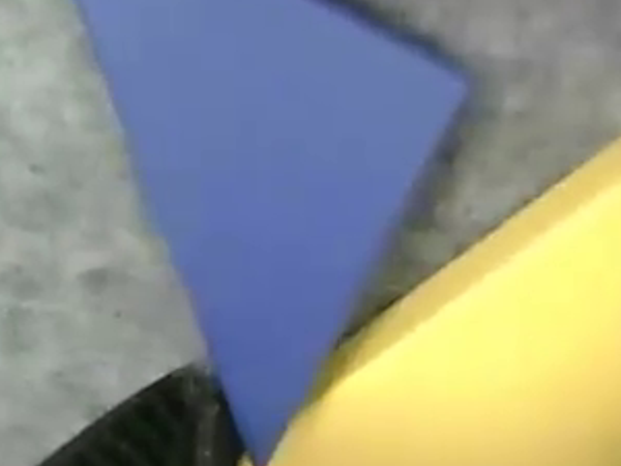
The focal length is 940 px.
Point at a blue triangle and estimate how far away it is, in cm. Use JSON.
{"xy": [282, 123], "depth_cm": 9.3}
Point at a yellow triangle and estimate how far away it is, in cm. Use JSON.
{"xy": [462, 458], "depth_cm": 10.9}
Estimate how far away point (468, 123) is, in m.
0.10
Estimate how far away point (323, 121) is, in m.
0.09
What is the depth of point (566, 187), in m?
0.10
